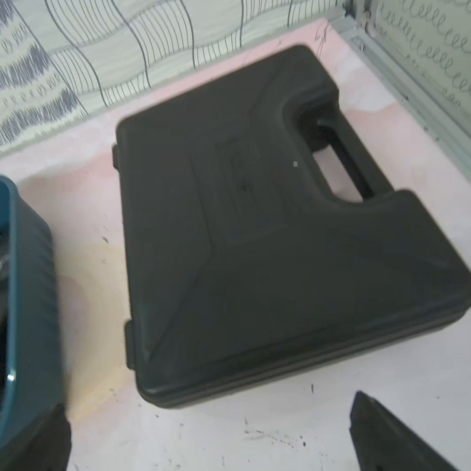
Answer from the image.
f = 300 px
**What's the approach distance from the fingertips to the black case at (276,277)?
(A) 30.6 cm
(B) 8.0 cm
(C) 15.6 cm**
B

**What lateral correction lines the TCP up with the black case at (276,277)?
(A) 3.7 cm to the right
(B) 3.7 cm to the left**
A

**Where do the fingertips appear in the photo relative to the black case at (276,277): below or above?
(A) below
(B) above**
A

